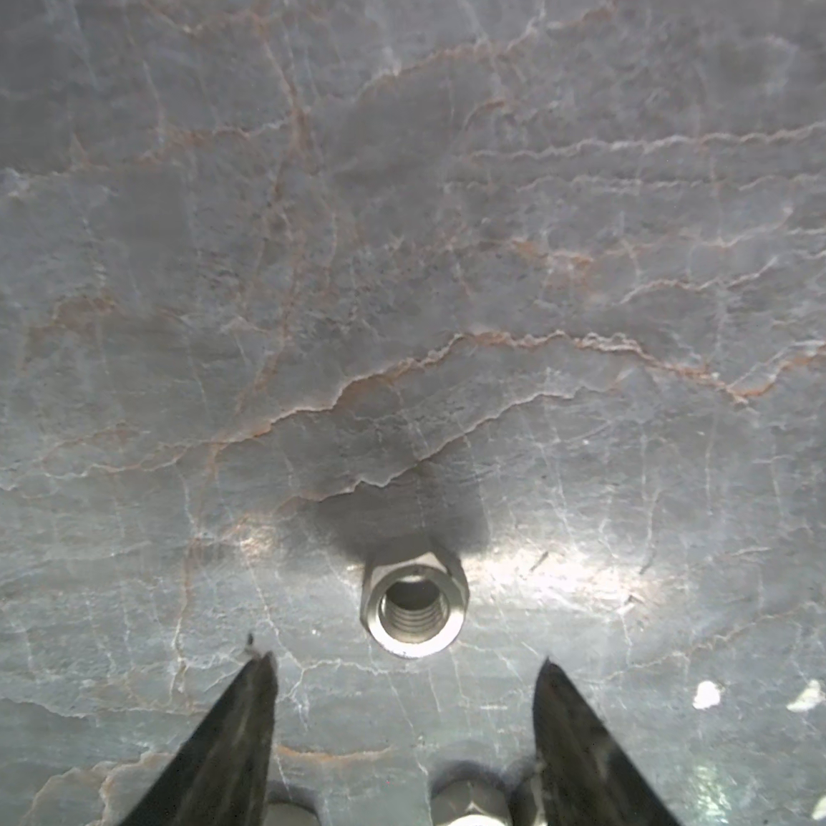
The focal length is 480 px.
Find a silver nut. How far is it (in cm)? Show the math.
Position in the image: (414, 604)
Edge pixels: (361, 620), (468, 593)
Apparent size = sqrt((468 - 361)**2 + (620 - 593)**2) = 110 px
Actual size ~ 2.6 cm
Distance from the camera = focal length * actual size / apparent size = 480 * 2.6 / 110 = 11.3 cm
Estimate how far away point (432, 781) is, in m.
0.14
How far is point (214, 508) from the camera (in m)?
0.11
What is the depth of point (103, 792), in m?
0.13
